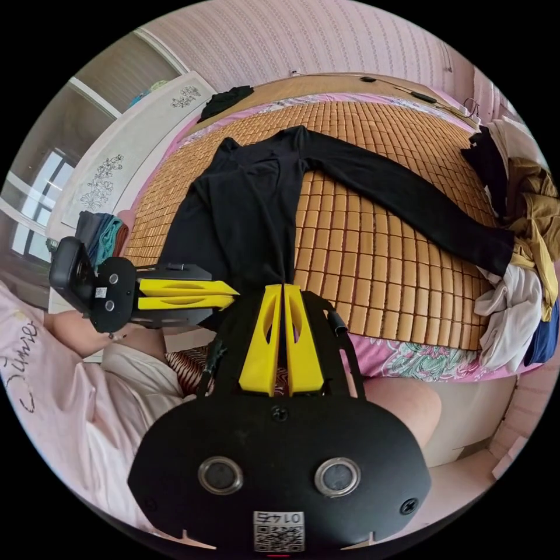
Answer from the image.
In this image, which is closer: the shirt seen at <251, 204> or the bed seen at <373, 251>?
the bed
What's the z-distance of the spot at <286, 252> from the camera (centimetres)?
27 cm
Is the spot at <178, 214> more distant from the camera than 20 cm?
yes
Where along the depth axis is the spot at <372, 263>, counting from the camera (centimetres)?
23 cm
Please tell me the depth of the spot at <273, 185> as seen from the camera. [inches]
12 in
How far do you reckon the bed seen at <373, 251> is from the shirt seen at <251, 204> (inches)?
10 in
